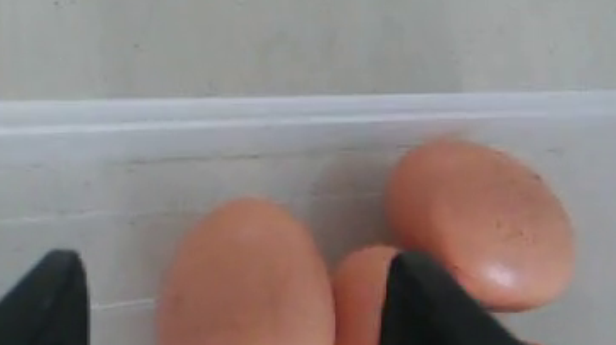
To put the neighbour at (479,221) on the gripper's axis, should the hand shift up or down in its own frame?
down
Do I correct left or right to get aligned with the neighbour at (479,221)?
right
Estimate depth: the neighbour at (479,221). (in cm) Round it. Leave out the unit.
21
